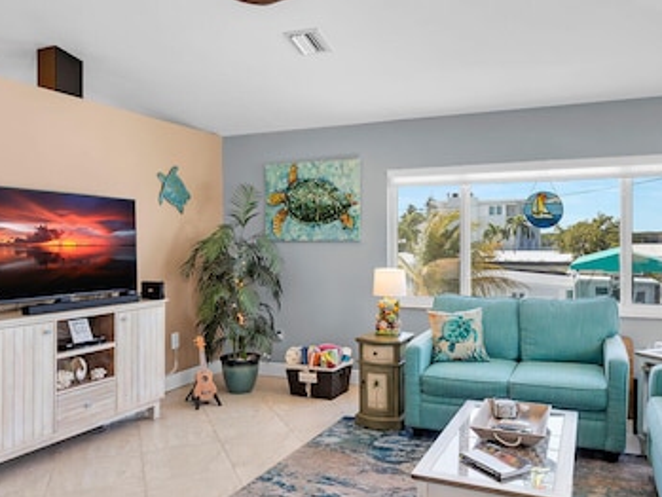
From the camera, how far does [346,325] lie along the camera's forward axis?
17.9 feet

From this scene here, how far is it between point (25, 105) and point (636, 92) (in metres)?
4.29

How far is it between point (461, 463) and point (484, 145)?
3151 mm

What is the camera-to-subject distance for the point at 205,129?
5.72 m

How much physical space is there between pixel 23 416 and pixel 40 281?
2.75ft

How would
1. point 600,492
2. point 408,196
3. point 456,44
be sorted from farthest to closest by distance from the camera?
point 408,196 > point 456,44 > point 600,492

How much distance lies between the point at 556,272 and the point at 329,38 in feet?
8.59

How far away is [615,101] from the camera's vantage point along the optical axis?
4.46m

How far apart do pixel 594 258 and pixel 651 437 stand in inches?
76.2

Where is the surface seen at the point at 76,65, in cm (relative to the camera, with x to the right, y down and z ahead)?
(-189, -137, 437)

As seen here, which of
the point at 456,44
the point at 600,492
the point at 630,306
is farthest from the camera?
the point at 630,306

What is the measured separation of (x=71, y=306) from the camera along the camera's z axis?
3847 mm

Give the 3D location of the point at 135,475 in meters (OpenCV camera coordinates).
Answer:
(-1.10, 1.27, 3.40)

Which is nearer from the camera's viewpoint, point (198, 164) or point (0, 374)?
point (0, 374)

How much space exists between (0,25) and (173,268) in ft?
7.57

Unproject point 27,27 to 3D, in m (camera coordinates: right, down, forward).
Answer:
(-2.03, -1.49, 3.92)

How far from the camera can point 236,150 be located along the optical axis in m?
5.88

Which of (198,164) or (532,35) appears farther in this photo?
(198,164)

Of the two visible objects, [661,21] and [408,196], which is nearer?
[661,21]

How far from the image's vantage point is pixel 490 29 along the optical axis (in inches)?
140

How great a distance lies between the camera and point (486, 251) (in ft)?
16.6

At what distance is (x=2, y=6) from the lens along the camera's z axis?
3709 millimetres

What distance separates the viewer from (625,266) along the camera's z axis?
4578mm
